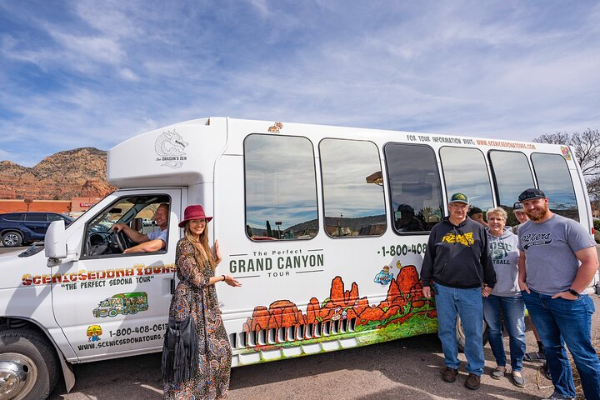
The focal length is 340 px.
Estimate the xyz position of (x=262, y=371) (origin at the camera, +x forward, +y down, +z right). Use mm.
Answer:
(4180, 2125, -460)

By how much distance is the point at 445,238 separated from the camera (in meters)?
3.86

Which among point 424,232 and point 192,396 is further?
point 424,232

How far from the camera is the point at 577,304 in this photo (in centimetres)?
312

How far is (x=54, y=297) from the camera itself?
10.8 ft

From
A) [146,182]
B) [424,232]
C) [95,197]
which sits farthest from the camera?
[95,197]

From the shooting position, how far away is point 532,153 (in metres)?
5.23

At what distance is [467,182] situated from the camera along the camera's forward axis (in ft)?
15.6

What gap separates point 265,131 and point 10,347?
10.8 feet

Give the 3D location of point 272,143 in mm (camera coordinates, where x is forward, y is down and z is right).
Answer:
(3891, -650, -322)

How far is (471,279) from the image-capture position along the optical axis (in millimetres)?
3732

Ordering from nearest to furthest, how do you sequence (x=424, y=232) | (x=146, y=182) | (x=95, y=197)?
(x=146, y=182) → (x=424, y=232) → (x=95, y=197)

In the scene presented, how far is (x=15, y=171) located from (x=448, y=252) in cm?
8456

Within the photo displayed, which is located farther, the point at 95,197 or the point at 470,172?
the point at 95,197

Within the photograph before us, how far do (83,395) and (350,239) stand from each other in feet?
11.1

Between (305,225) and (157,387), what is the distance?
2445 millimetres

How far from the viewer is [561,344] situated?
3.37 m

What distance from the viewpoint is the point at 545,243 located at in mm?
3285

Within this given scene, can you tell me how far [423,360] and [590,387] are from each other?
1.76 m

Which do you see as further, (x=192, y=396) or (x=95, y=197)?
(x=95, y=197)

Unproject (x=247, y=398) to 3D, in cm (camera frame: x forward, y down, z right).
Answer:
(356, 210, -56)

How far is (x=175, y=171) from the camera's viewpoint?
359cm

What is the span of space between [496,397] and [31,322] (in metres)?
4.82
